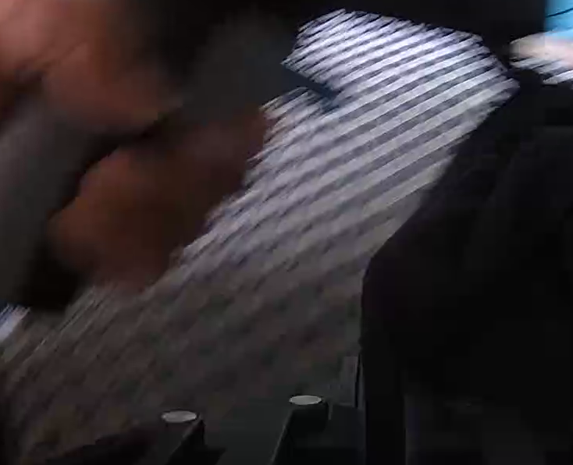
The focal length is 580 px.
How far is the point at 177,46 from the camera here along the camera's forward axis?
0.15 metres

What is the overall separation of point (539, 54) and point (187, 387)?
43.1 cm

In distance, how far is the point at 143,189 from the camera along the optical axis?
0.454ft

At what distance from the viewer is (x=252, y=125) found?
170mm

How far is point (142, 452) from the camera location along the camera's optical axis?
0.266ft

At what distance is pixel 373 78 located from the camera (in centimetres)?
50.9

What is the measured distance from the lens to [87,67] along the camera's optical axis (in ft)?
0.41

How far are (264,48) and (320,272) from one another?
16.4cm

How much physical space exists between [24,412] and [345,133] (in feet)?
0.98

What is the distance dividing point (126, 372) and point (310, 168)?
0.20 meters

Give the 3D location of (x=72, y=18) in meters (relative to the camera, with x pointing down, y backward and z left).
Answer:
(-0.050, -0.125, 0.052)

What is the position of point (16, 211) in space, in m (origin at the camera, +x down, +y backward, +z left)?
(-0.005, -0.132, 0.066)

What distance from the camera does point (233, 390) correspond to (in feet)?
0.84

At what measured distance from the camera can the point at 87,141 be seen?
13.4 cm

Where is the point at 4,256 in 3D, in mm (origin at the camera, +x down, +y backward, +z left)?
(6, -132, 70)

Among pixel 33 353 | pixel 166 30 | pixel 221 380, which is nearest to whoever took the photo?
pixel 166 30

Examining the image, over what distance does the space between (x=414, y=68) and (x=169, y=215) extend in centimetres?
41.9

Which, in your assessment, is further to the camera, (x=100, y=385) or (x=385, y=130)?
(x=385, y=130)

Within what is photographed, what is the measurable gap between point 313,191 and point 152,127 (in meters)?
0.24

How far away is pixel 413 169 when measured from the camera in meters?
0.38

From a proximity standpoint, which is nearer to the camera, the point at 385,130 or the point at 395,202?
the point at 395,202

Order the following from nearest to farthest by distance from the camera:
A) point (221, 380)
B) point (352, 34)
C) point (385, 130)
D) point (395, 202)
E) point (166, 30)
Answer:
point (166, 30) → point (221, 380) → point (395, 202) → point (385, 130) → point (352, 34)
